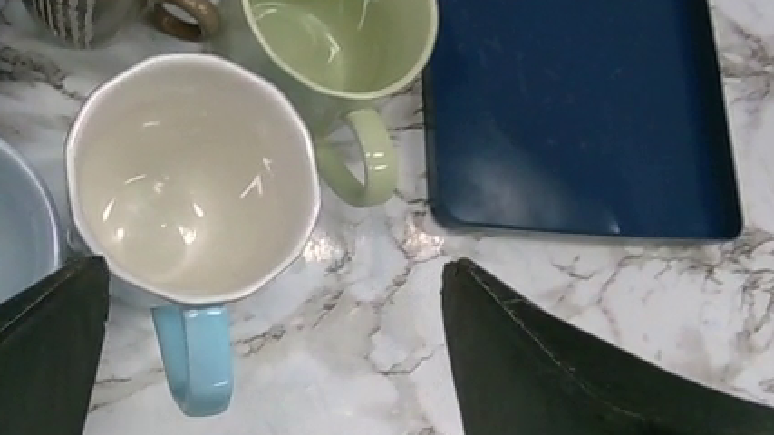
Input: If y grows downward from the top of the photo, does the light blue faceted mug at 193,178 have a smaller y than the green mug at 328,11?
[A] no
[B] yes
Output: A
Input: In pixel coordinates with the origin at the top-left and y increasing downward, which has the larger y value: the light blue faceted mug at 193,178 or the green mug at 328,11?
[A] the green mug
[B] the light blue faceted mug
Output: B
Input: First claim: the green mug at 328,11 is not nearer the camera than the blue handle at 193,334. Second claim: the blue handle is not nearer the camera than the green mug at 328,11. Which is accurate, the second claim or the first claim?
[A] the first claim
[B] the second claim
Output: A
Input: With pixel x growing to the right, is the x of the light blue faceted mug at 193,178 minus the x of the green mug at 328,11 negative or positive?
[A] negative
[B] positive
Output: A
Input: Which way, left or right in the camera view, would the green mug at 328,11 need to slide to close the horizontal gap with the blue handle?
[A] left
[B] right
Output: A
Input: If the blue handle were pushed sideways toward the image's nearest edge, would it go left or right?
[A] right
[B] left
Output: B
